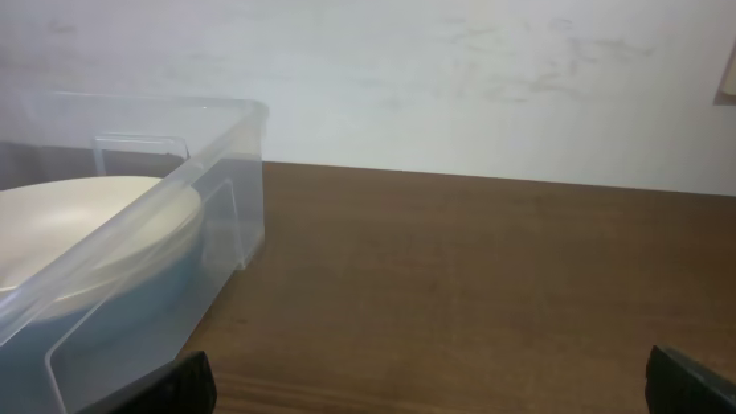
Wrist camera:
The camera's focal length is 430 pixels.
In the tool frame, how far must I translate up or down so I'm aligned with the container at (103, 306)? 6.4 cm down.
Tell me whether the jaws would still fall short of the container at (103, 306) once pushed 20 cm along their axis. No.
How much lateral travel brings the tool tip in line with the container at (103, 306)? 16.5 cm left.
